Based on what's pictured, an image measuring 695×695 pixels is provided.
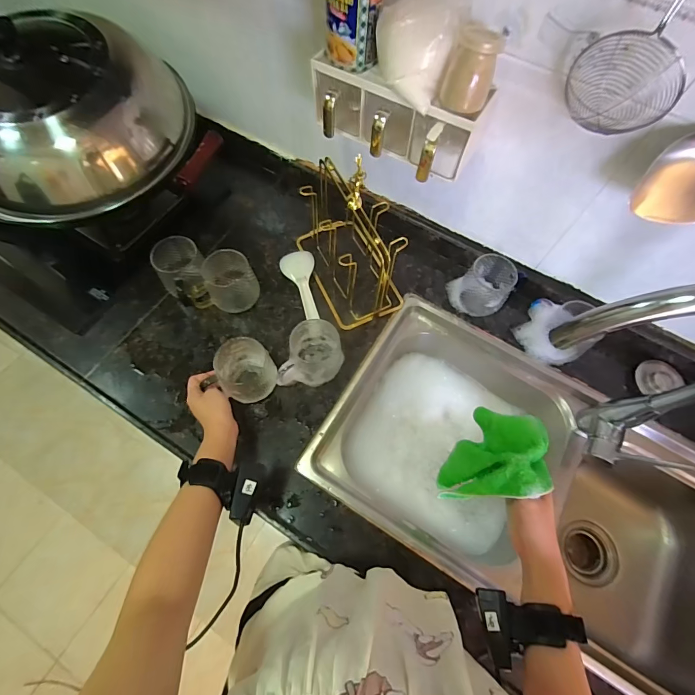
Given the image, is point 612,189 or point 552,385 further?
point 552,385

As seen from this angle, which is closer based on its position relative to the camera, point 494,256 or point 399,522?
point 399,522

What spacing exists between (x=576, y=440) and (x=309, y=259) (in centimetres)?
58.9

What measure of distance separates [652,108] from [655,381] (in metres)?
0.452

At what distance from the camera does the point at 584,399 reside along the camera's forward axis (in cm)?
66.0

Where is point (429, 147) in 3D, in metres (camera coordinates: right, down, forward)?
(0.109, -0.266, 0.484)

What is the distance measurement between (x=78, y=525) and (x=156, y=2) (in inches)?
55.29

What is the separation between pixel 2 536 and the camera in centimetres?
113.1

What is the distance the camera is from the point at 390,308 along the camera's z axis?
26.98 inches

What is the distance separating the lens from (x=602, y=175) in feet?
1.632

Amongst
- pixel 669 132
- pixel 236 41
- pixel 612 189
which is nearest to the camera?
pixel 669 132

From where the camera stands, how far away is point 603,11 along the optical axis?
0.381m

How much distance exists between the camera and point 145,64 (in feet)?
1.898

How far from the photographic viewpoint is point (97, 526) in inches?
50.30

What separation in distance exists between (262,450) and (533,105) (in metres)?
0.618

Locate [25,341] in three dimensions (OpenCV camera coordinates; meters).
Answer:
(-0.557, -0.010, 0.628)

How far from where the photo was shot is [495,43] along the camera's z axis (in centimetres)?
40.0

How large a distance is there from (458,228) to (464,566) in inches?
22.66

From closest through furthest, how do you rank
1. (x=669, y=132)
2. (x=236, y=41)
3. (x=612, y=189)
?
(x=669, y=132) → (x=612, y=189) → (x=236, y=41)

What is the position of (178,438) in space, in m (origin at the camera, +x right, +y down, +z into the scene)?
(-0.264, 0.142, 0.566)

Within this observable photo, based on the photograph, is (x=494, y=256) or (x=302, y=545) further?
(x=494, y=256)

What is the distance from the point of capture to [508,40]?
436 millimetres

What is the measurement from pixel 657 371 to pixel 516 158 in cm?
45.4
